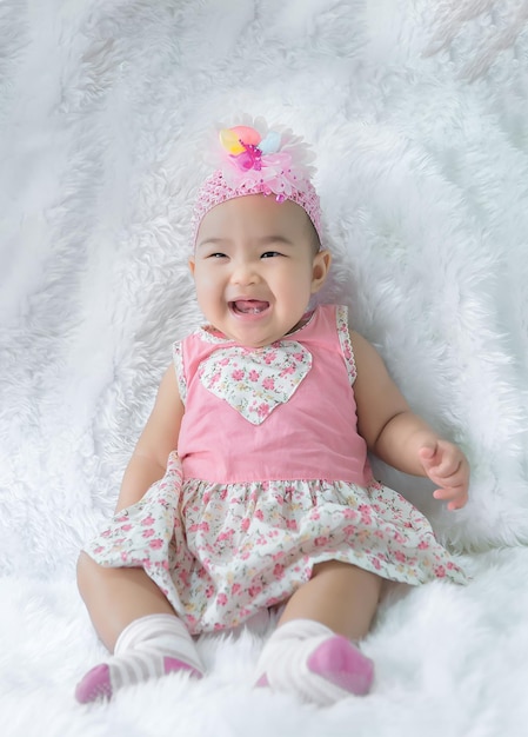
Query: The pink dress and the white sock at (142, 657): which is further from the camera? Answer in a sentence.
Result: Given the pink dress and the white sock at (142, 657), the farther one from the lens is the pink dress.
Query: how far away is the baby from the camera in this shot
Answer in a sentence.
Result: The range from the camera to the baby is 4.5 feet.
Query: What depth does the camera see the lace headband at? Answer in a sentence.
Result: In this image, the depth of the lace headband is roughly 4.7 feet.
